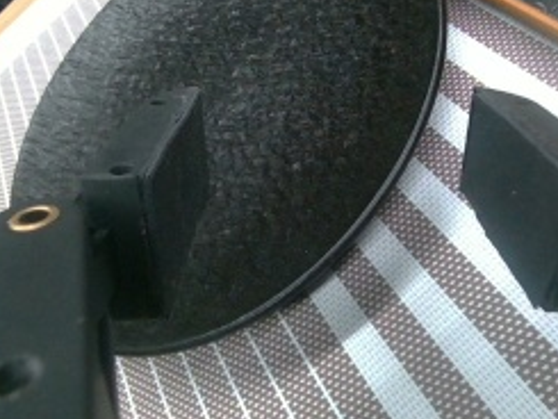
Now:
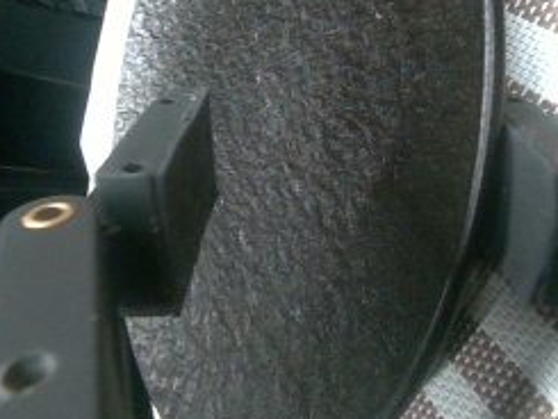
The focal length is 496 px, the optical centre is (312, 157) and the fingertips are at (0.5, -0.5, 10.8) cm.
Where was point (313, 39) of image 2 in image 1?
[296, 59]
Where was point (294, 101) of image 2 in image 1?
[266, 95]
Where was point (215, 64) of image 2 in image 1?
[192, 53]
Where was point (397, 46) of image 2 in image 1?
[366, 76]
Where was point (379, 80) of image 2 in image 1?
[345, 93]
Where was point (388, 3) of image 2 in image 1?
[366, 52]
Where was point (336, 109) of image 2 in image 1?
[303, 104]
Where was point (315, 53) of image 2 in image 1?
[295, 68]
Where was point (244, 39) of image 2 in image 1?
[230, 44]
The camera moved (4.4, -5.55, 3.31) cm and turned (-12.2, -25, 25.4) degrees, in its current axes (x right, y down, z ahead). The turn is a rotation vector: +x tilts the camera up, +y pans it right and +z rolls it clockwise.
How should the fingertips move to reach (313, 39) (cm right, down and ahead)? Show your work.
Match in image 1: (296, 59)
Lens distortion: small
Corrected for the turn = (296, 59) rotated by (12.2, 25, -25.4) degrees = (449, -99)
Disparity in y = -99 - 39 = -138 px
Pixels from centre = -99 - 157 = -256 px
Depth = (focal length × move down - pixels from centre × move ahead) / disparity = (496 × (-5.55) - (-256) × 3.31) / (-138) = (-2752.8 - (-847.36)) / (-138) = -1905.44 / (-138) = 13.8 cm
Right of the camera = (x - centre x) × depth / focal length = (313 - 312) × 13.8 / 496 = 0.0 cm
Down from the camera = (y - centre y) × depth / focal length = (39 - 157) × 13.8 / 496 = -3.3 cm
Offset = (right, down, depth) - fingertips = (0.0, -3.3, 13.8) - (0.5, -0.5, 10.8) = (-0.5, -2.8, 3.0) cm
Between the fingers? no
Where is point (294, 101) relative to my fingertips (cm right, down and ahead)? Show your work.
Match in image 1: (266, 95)
Lens distortion: small
Corrected for the turn = (266, 95) rotated by (12.2, 25, -25.4) degrees = (435, -42)
Disparity in y = -42 - 101 = -143 px
Pixels from centre = -42 - 157 = -199 px
Depth = (focal length × move down - pixels from centre × move ahead) / disparity = (496 × (-5.55) - (-199) × 3.31) / (-143) = (-2752.8 - (-658.69)) / (-143) = -2094.11 / (-143) = 14.6 cm
Right of the camera = (x - centre x) × depth / focal length = (294 - 312) × 14.6 / 496 = -0.5 cm
Down from the camera = (y - centre y) × depth / focal length = (101 - 157) × 14.6 / 496 = -1.6 cm
Offset = (right, down, depth) - fingertips = (-0.5, -1.6, 14.6) - (0.5, -0.5, 10.8) = (-1.0, -1.1, 3.8) cm
Between the fingers? no
